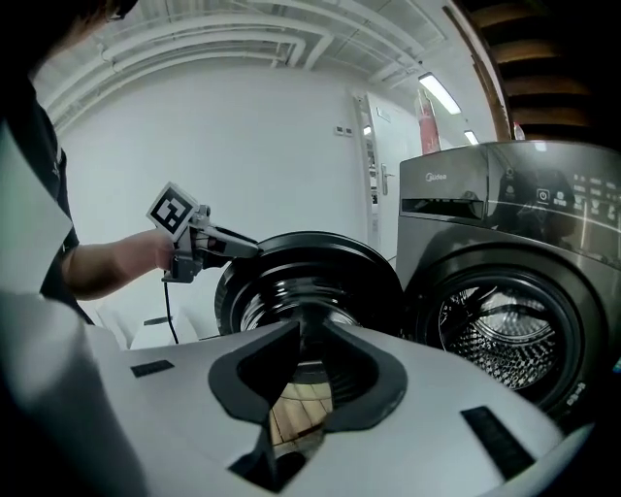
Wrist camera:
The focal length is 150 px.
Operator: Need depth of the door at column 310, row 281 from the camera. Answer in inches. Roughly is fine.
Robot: 9in
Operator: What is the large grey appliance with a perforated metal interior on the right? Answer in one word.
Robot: washer
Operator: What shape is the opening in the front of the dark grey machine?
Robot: round
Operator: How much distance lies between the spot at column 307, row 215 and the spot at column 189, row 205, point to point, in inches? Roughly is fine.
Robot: 44in
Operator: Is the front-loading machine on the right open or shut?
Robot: open
